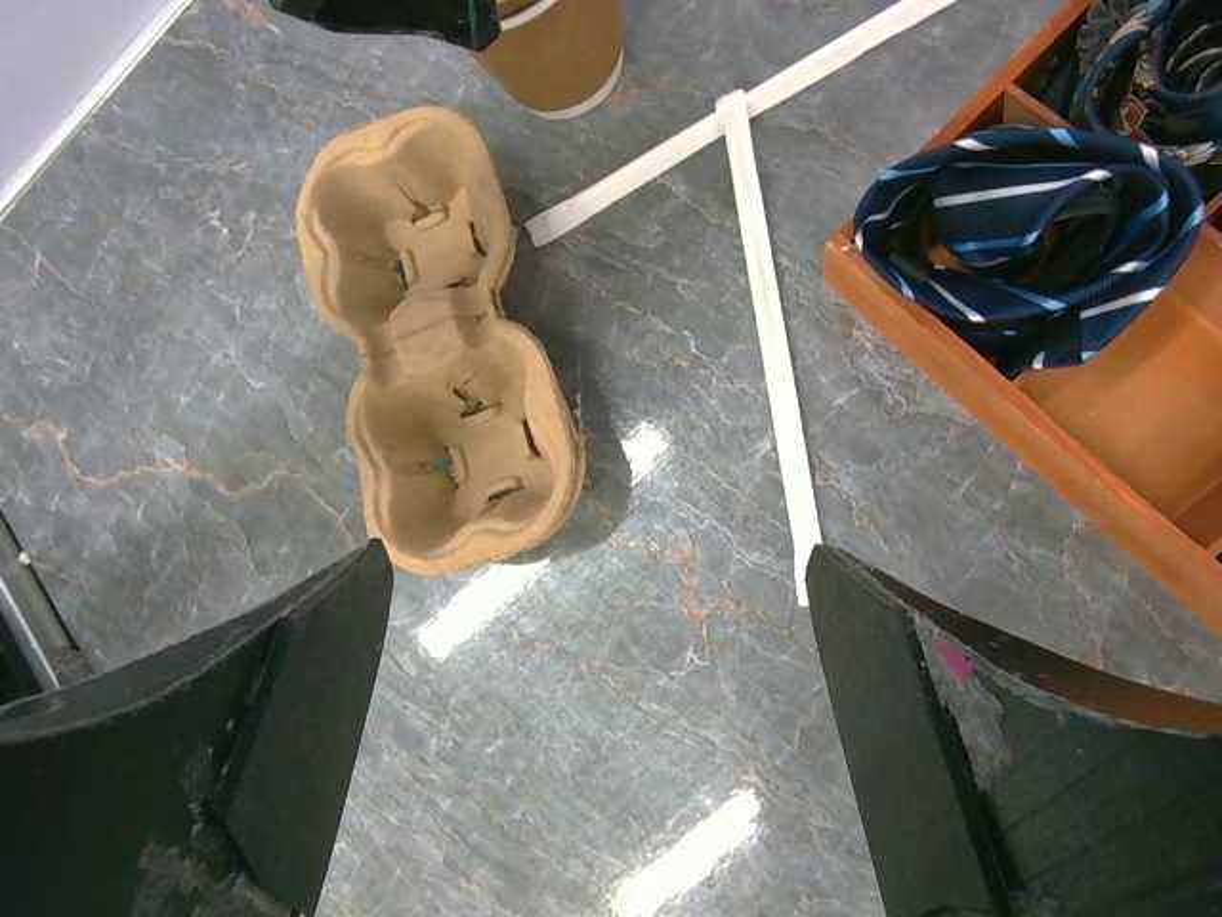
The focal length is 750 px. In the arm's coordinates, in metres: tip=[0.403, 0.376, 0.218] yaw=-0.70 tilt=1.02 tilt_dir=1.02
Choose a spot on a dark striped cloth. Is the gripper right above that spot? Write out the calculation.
Dark striped cloth: pixel (1037, 237)
Spot straight below the gripper: (710, 563)
Gap right in the picture ≈ 0.123 m
Gap up in the picture ≈ 0.109 m
Picture right, in the arm's axes = (cos(yaw), sin(yaw)) = (cos(-0.70), sin(-0.70)) = (0.765, -0.644)
Picture up, in the arm's axes = (-sin(yaw), cos(yaw)) = (0.644, 0.765)
Move = gap right * picture right + gap up * picture up = 0.123 * (0.765, -0.644) + 0.109 * (0.644, 0.765) = (0.164, 0.004) m
New position = tip + move = (0.403, 0.376) + (0.164, 0.004) = (0.567, 0.380) m
Length of the move = sqrt(0.164^2 + 0.004^2) = 0.164 m
Lined up (within 0.02 m)? 0.164 >= 0.02, so no
